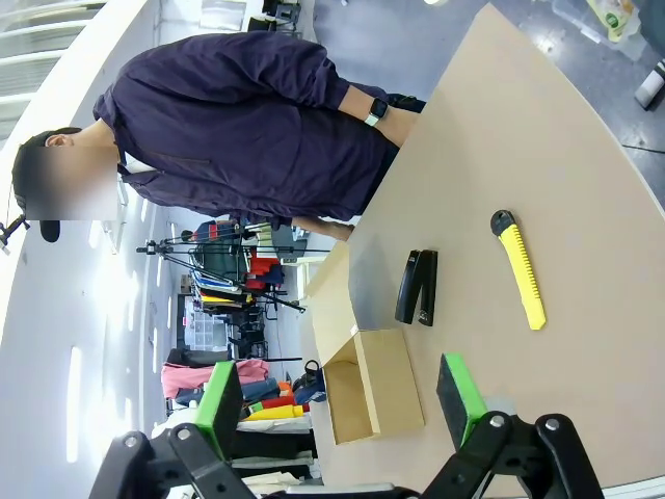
Q: What's the grasp width for the stapler at column 418, row 287 in cm?
A: approximately 5.4 centimeters
Q: How far off is the stapler at column 418, row 287 from whoever took this picture in cm?
A: approximately 55.8 centimeters
